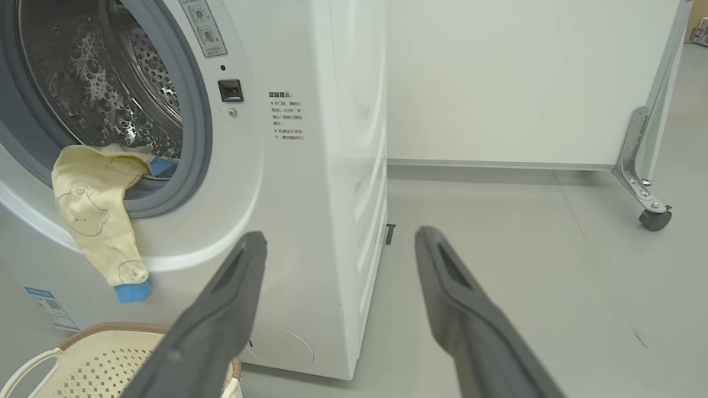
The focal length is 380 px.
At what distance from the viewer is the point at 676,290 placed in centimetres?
72.5

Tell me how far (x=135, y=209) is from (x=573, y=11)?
0.930m

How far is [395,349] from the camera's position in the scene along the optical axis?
656 mm

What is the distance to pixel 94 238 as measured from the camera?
503mm

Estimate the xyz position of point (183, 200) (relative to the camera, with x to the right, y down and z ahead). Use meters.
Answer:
(-0.208, 0.002, 0.459)

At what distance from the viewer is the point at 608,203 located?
97.4 cm

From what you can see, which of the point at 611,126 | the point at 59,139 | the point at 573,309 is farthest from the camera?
the point at 611,126

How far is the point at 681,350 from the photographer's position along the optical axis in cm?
61.9

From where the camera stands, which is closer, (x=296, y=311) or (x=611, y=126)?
(x=296, y=311)

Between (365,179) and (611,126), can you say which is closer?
(365,179)

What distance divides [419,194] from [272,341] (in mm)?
630

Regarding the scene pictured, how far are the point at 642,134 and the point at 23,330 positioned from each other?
57.32 inches

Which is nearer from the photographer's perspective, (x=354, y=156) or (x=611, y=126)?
(x=354, y=156)

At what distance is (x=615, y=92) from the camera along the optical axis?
0.899 meters

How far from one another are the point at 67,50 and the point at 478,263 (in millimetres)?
846

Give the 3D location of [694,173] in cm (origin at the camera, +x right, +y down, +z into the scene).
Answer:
(95.0, -7.2, 106.0)

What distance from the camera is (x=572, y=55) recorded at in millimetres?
865

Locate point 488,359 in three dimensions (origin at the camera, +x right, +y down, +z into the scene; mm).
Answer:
(26, 31, 75)

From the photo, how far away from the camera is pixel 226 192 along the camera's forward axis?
43.7 centimetres

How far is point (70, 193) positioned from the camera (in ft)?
1.575

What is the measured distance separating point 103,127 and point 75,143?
6.1 centimetres

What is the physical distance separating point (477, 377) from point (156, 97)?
75.7 cm

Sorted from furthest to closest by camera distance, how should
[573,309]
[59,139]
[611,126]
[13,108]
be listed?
[611,126] → [573,309] → [59,139] → [13,108]
